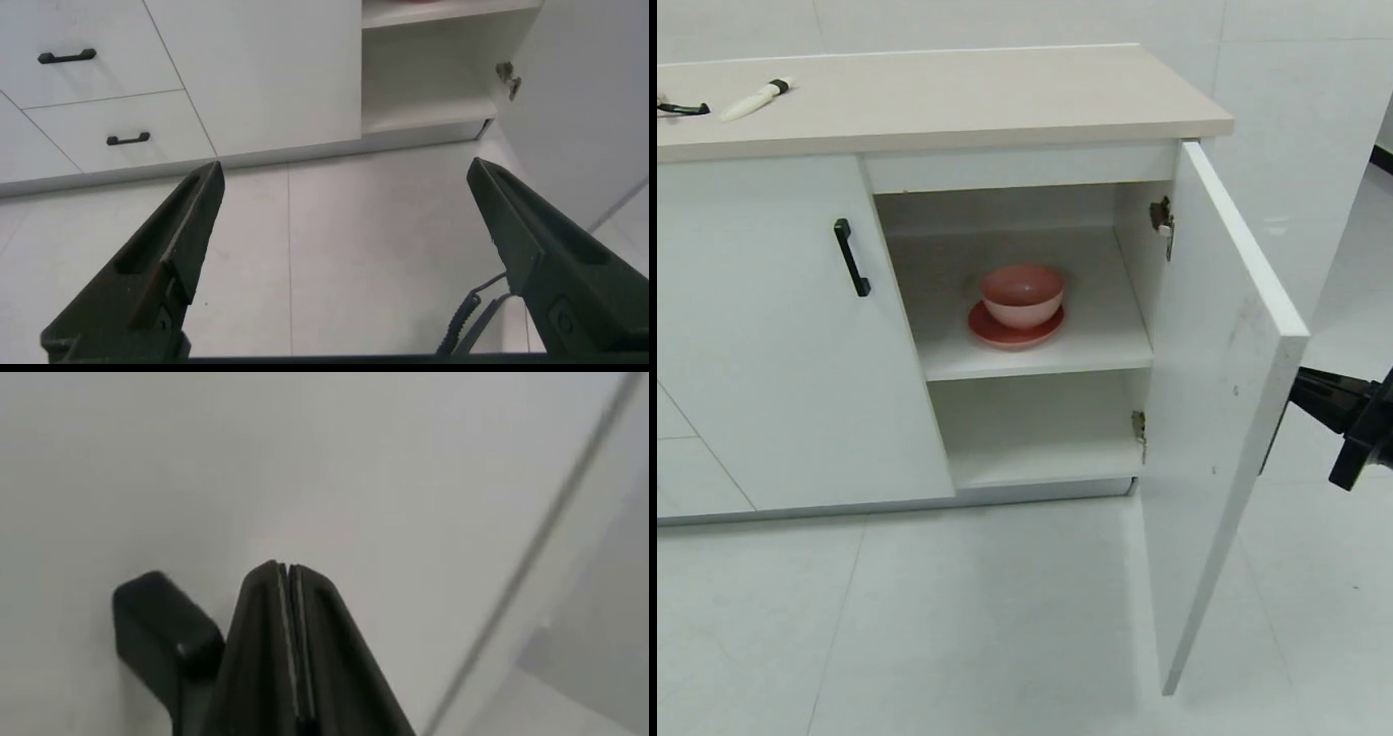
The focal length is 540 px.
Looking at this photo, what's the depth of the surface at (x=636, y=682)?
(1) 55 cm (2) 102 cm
(2) 102 cm
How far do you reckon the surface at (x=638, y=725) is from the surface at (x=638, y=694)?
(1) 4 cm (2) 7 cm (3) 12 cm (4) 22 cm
(2) 7 cm
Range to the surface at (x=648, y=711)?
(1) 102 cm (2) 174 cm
(1) 102 cm
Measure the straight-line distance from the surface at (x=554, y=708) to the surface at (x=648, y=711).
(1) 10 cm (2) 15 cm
(2) 15 cm
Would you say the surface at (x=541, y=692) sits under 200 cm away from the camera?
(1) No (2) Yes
(2) Yes
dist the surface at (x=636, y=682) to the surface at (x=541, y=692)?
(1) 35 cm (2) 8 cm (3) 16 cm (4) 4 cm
(3) 16 cm
